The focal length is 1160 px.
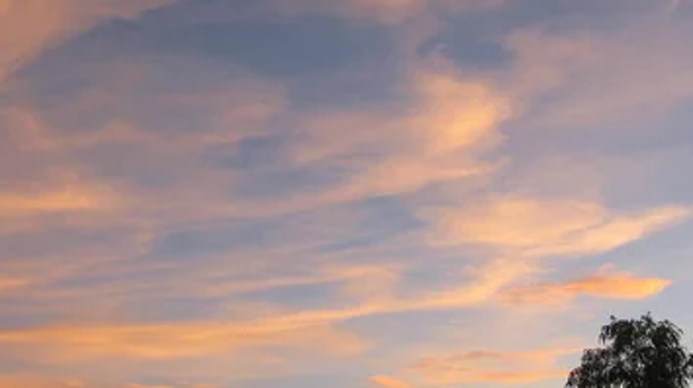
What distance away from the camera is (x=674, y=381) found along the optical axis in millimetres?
46691

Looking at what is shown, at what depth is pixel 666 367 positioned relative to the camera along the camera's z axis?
46408 mm

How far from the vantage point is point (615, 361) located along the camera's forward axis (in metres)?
46.8

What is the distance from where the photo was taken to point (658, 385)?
46.1m

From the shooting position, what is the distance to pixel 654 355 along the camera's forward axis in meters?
46.4
